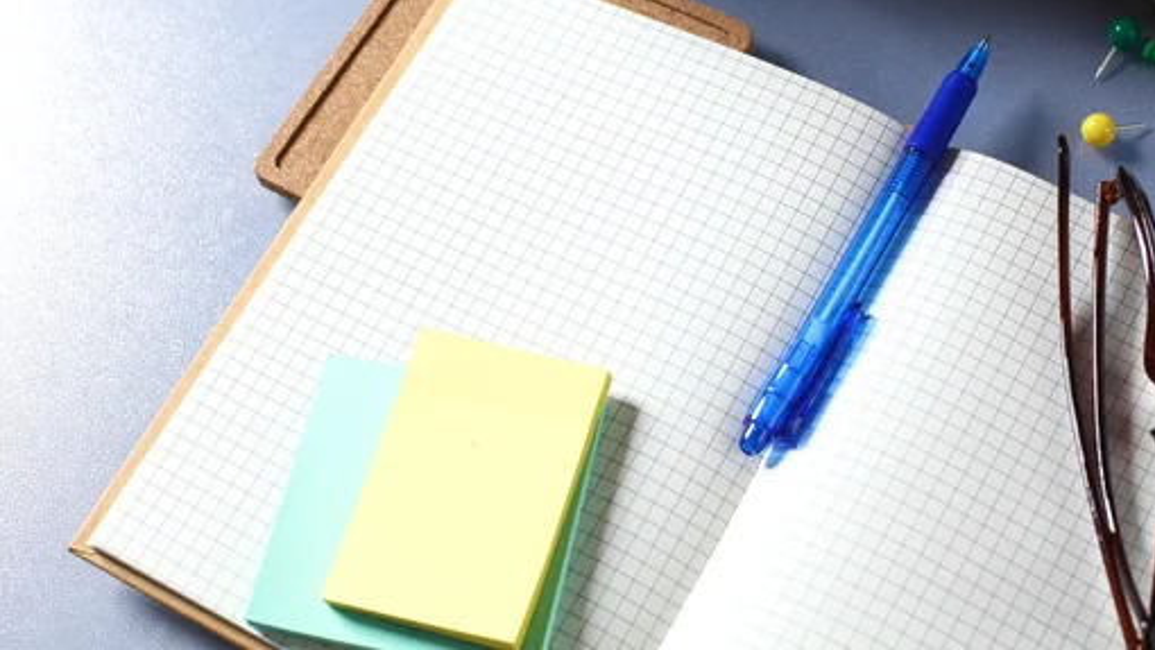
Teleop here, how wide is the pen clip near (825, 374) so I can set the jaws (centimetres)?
0.5cm
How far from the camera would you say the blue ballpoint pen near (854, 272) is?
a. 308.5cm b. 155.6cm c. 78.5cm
c.
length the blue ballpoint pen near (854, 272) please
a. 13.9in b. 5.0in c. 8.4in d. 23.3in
b.
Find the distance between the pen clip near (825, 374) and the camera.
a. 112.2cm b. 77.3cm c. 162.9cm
b.
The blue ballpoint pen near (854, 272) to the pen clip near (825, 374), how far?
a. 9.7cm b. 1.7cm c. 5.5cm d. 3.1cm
d.
